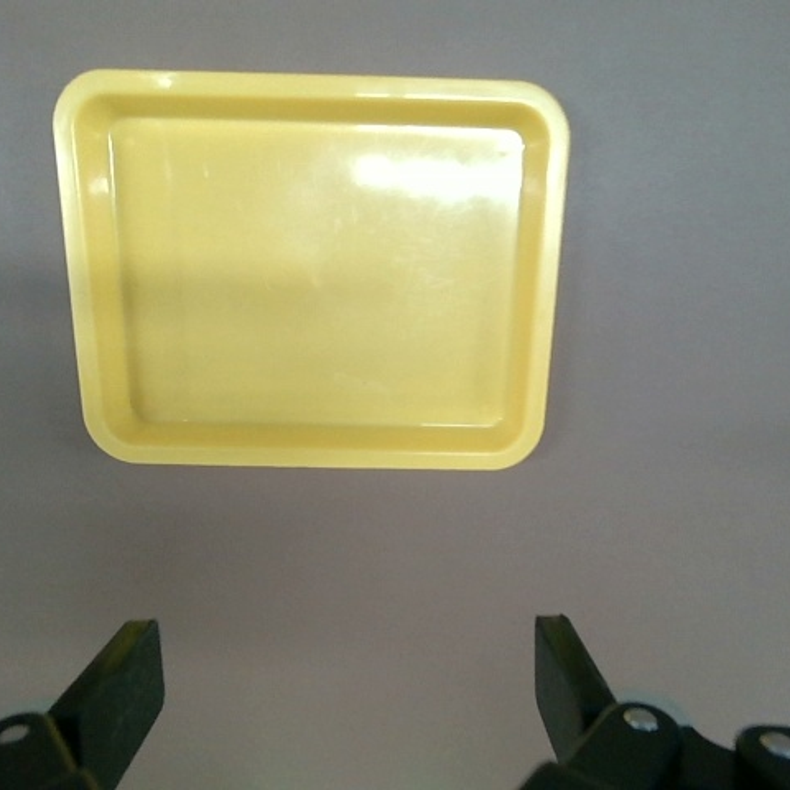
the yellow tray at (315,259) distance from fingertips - 33 centimeters
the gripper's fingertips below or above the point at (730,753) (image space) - above
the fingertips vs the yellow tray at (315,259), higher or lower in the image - lower
